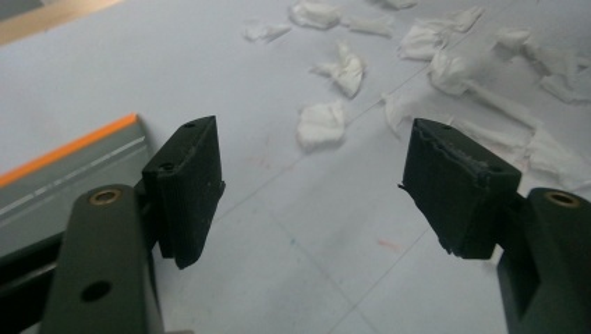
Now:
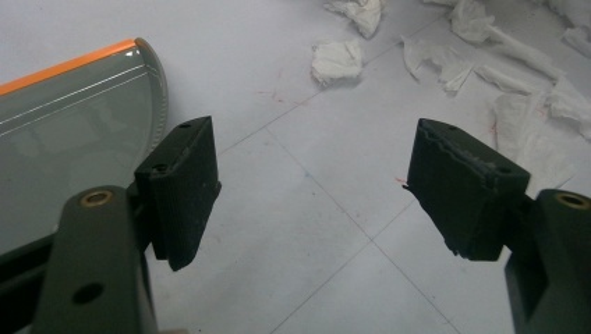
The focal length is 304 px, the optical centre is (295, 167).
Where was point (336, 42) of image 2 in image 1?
[321, 104]
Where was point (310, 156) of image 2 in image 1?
[295, 222]
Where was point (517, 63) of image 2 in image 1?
[496, 113]
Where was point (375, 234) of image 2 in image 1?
[358, 300]
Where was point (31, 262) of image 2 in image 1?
on the gripper
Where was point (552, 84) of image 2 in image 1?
[531, 133]
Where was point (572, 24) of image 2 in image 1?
[548, 71]
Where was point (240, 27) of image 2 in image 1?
[231, 94]
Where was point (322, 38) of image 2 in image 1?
[308, 100]
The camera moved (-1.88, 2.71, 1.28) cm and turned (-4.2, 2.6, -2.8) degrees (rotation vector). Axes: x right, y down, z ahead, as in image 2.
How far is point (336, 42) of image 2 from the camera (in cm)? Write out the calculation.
Same point in image 1: (321, 104)
Lens distortion: small
Without the rotation = (321, 104) rotated by (4.2, -2.6, 2.8) degrees = (311, 82)
Disparity in y = 82 - 42 = 40 px
Pixels from centre = 82 - 167 = -85 px
Depth = (focal length * move down - pixels from centre * move ahead) / disparity = (304 * 2.71 - (-85) * 1.28) / 40 = (823.84 - (-108.8)) / 40 = 932.64 / 40 = 23.3 cm
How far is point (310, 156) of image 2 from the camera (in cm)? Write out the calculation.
Same point in image 1: (295, 222)
Lens distortion: small
Without the rotation = (295, 222) rotated by (4.2, -2.6, 2.8) degrees = (279, 199)
Disparity in y = 199 - 156 = 43 px
Pixels from centre = 199 - 167 = 32 px
Depth = (focal length * move down - pixels from centre * move ahead) / disparity = (304 * 2.71 - 32 * 1.28) / 43 = (823.84 - 40.96) / 43 = 782.88 / 43 = 18.2 cm
